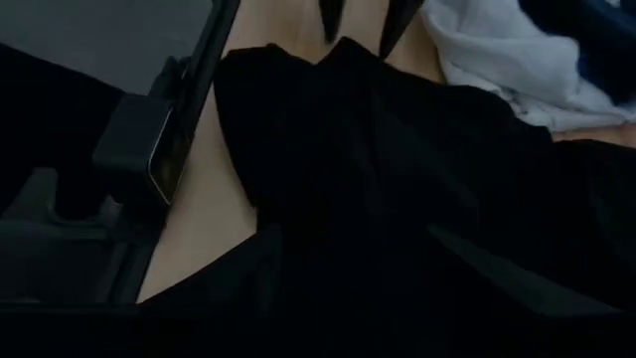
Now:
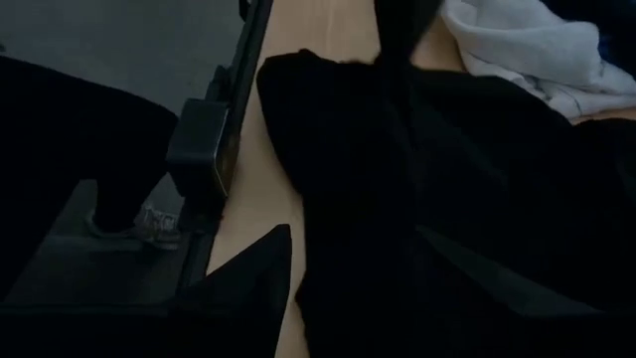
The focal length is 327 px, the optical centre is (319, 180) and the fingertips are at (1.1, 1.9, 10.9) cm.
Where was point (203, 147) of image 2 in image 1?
[136, 151]
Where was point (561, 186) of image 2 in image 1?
[530, 207]
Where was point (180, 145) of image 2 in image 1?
[109, 147]
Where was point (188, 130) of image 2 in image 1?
[121, 131]
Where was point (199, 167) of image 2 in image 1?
[131, 173]
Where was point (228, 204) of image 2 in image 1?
[171, 212]
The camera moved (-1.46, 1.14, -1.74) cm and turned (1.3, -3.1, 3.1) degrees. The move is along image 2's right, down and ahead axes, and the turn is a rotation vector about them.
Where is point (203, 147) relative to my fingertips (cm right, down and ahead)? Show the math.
In image 1: (136, 151)
Lens distortion: small
Without the rotation = (136, 151) rotated by (-1.3, 3.1, -3.1) degrees = (158, 168)
Parallax in x = 158 - 203 = -45 px
Pixels from centre = 158 - 319 = -161 px
Depth = (focal length · move right - pixels from centre · move ahead) / parallax = (327 · (-1.46) - (-161) · (-1.74)) / (-45) = (-477.42 - 280.14) / (-45) = -757.56 / (-45) = 16.8 cm
Right of the camera = (x - centre x) · depth / focal length = (203 - 319) · 16.8 / 327 = -6.0 cm
Down from the camera = (y - centre y) · depth / focal length = (147 - 180) · 16.8 / 327 = -1.7 cm
Offset = (right, down, depth) - fingertips = (-6.0, -1.7, 16.8) - (1.1, 1.9, 10.9) = (-7.1, -3.6, 5.9) cm
Would the fingertips close on that exact spot? no
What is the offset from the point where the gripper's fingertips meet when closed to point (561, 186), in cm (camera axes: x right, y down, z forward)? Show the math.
In image 1: (530, 207)
Lens distortion: small
Without the rotation = (530, 207) rotated by (-1.3, 3.1, -3.1) degrees = (558, 203)
Parallax in y = 203 - 186 = 17 px
Pixels from centre = 203 - 180 = 23 px
Depth = (focal length · move down - pixels from centre · move ahead) / parallax = (327 · 1.14 - 23 · (-1.74)) / 17 = (372.78 - (-40.02)) / 17 = 412.8 / 17 = 24.3 cm
Right of the camera ≈ 18.3 cm
Down from the camera ≈ 0.5 cm
Offset = (right, down, depth) - fingertips = (18.3, 0.5, 24.3) - (1.1, 1.9, 10.9) = (17.2, -1.4, 13.4) cm
Would the fingertips close on that exact spot? no
